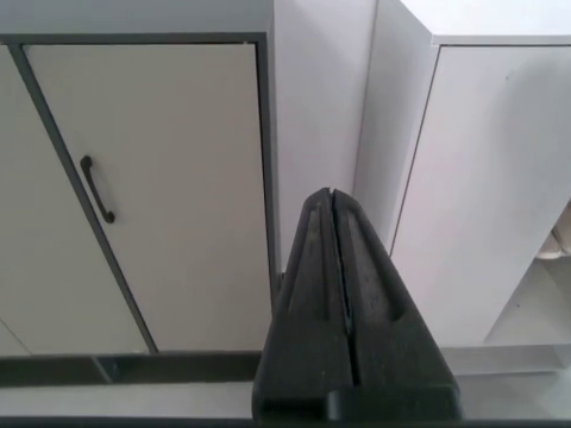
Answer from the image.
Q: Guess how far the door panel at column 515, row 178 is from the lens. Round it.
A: 0.50 m
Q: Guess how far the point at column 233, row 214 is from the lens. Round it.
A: 0.54 m
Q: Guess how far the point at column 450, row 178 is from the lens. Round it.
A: 0.50 m
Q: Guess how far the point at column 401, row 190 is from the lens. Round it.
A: 0.52 m
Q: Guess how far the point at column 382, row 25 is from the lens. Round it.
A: 0.57 m
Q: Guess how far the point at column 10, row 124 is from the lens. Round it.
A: 0.45 m
